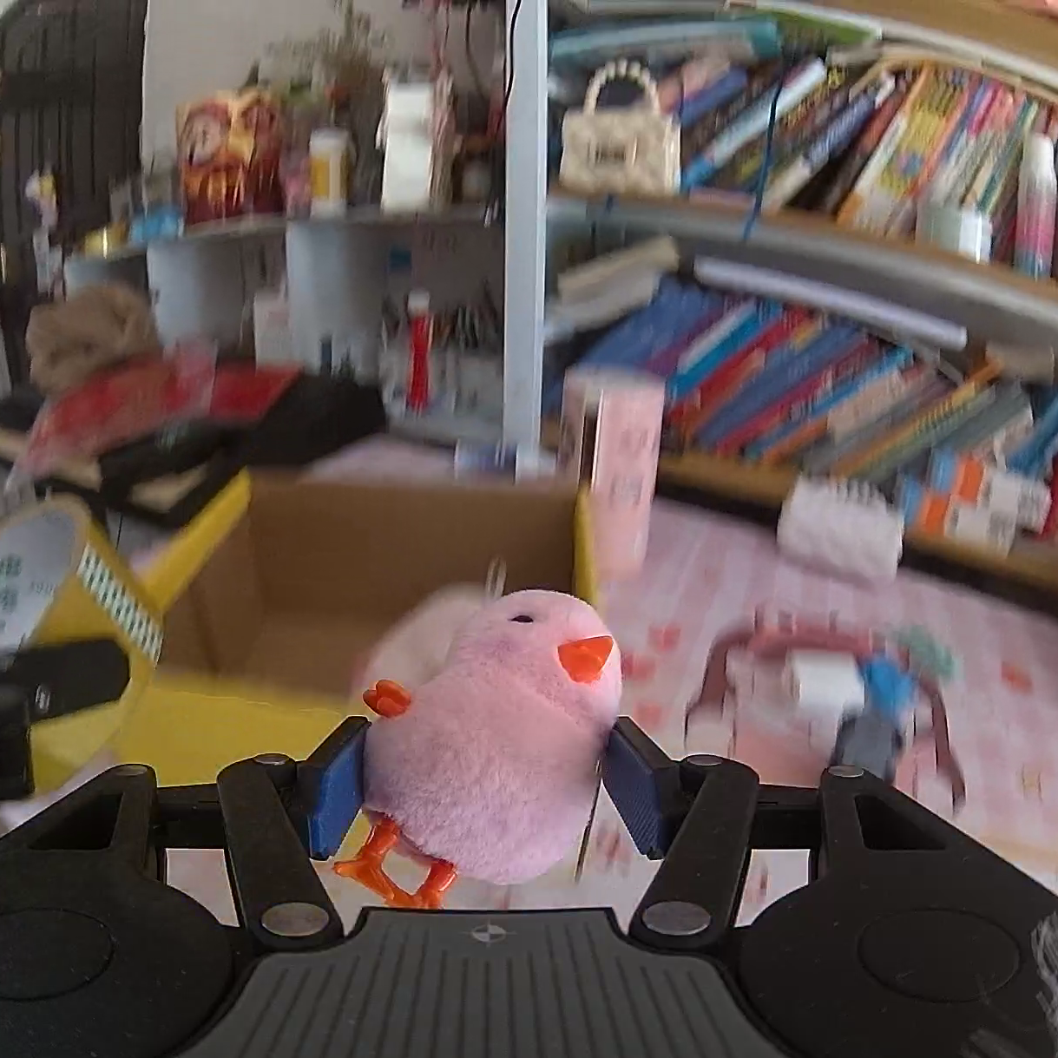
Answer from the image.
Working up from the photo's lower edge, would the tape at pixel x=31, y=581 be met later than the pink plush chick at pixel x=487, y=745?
Yes.

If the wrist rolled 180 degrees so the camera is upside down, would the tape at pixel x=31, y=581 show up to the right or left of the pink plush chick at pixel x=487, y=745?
Right.

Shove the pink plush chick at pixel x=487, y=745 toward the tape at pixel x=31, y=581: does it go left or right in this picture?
Left.

